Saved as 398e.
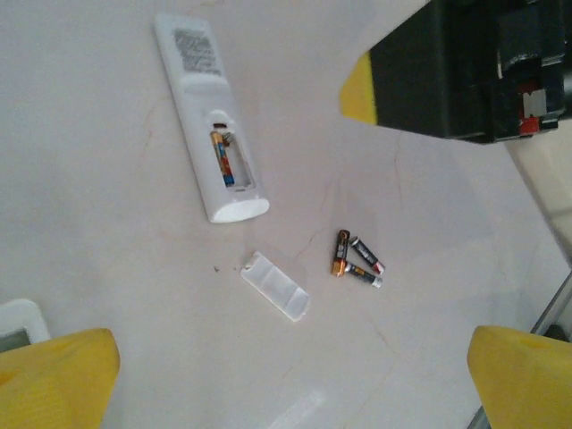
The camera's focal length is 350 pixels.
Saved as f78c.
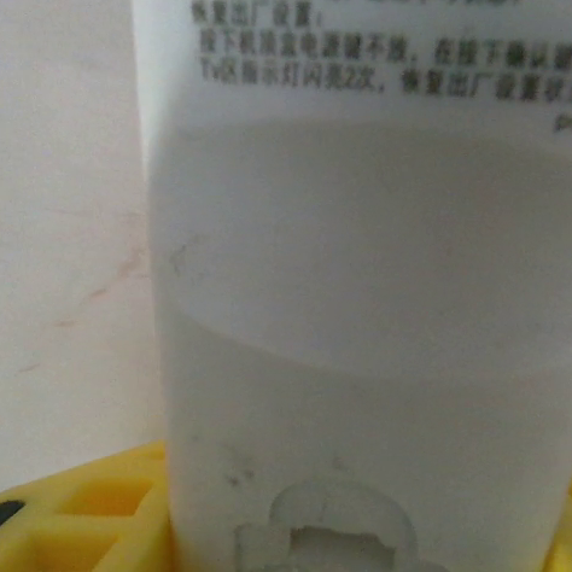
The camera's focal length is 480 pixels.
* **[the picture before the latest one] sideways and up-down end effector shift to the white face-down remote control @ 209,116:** Left: 0.063m, then up: 0.022m
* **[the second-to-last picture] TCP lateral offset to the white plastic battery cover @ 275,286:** Left: 0.011m
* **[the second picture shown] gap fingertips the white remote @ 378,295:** 0.057m
